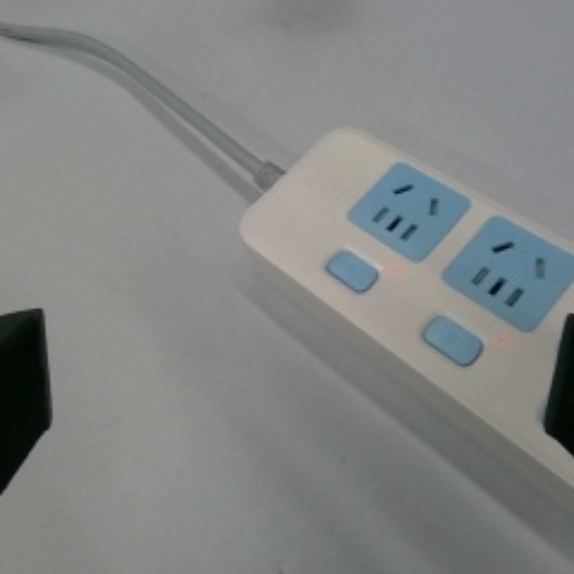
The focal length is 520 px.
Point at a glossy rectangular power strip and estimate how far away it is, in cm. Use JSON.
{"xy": [436, 278], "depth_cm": 18.0}
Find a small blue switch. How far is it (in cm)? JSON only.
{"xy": [446, 336], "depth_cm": 17.1}
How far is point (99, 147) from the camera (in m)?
0.282
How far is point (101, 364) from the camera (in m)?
0.224
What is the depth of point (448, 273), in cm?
18.0
